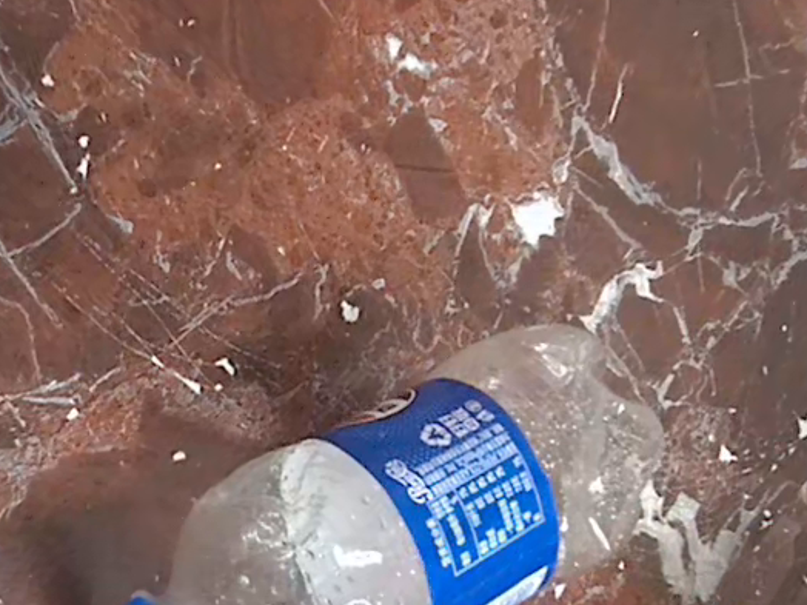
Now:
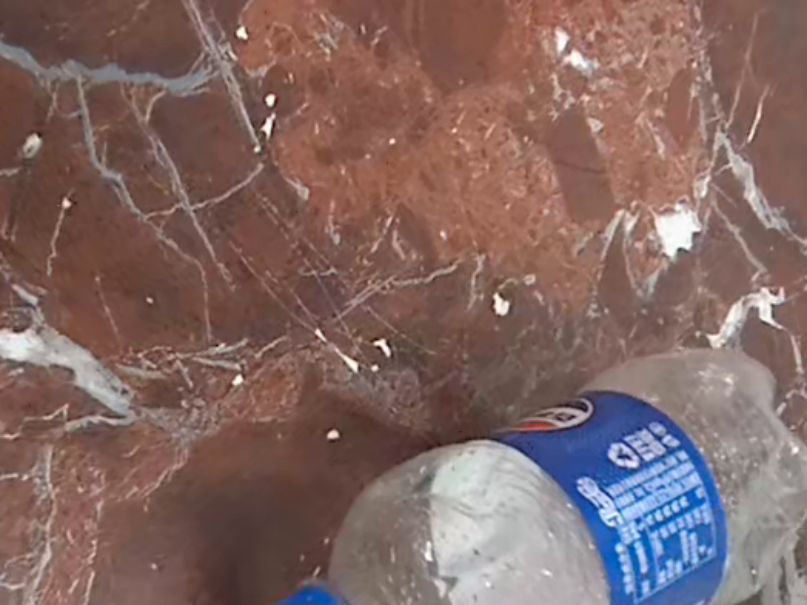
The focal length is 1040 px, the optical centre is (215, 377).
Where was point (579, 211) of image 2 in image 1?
[427, 211]
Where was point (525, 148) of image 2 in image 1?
[363, 156]
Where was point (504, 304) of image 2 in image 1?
[353, 310]
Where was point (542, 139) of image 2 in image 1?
[381, 145]
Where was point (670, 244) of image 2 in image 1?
[531, 231]
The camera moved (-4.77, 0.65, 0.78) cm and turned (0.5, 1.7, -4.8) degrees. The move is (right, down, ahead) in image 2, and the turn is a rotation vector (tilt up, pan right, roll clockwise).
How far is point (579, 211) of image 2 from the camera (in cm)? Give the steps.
In image 1: (427, 211)
Lens distortion: small, but non-square pixels can throw off triangulation
Depth by eye: about 29.8 cm
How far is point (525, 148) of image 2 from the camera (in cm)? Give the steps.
In image 1: (363, 156)
Lens distortion: small, but non-square pixels can throw off triangulation
Depth by eye: about 28.6 cm
